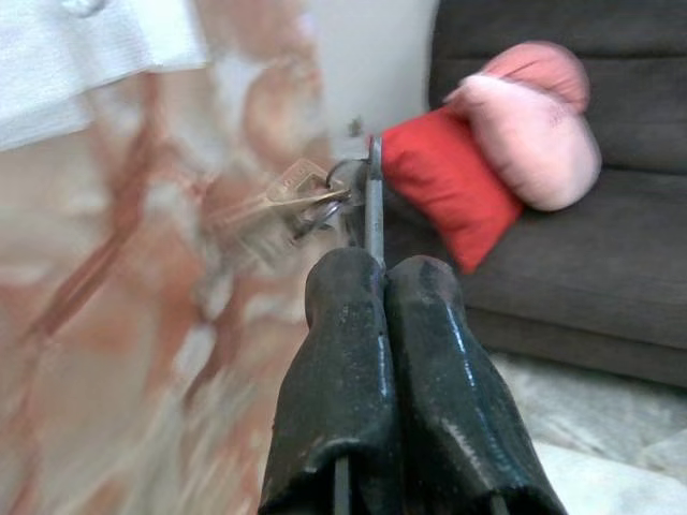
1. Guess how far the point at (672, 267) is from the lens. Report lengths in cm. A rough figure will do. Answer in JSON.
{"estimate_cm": 82}
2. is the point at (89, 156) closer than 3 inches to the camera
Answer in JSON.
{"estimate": false}
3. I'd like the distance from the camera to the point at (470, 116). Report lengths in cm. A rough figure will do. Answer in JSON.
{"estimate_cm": 94}
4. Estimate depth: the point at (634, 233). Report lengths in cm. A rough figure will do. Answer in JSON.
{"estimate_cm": 86}
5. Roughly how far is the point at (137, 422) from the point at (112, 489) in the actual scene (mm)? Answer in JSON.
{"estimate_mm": 27}
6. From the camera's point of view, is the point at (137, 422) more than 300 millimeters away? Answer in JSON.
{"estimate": false}
